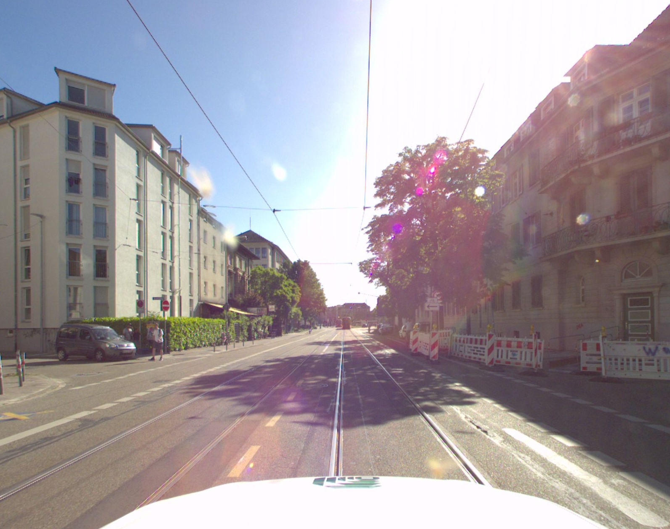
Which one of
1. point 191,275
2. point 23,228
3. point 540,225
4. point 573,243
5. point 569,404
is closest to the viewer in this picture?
point 569,404

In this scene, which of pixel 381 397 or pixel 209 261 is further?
pixel 209 261

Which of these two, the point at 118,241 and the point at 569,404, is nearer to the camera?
the point at 569,404

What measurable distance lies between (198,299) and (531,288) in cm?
3309

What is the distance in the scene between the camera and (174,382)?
35.7ft

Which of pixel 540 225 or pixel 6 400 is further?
pixel 540 225

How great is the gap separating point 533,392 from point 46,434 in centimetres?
898

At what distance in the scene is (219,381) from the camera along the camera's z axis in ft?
35.1

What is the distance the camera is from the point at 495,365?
15.1m

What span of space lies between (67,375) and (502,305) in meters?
23.8

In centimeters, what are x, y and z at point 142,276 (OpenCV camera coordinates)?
(-1478, 106, 3188)

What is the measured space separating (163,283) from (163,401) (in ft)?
99.1

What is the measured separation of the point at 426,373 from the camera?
1185cm

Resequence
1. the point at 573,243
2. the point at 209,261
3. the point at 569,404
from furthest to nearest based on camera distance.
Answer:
the point at 209,261
the point at 573,243
the point at 569,404

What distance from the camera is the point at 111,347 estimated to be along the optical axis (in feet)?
61.8

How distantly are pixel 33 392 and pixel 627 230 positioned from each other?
20.3m

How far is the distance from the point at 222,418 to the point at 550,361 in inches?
459

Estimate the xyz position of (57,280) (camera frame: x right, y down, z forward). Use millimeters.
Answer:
(-17512, 1078, 26222)

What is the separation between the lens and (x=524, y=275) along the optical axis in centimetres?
2325

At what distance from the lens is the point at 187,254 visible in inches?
1629

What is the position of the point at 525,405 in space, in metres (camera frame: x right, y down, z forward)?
(3.45, 2.52, 7.06)

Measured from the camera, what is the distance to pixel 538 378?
10.7 m

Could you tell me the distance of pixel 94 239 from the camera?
2768 cm
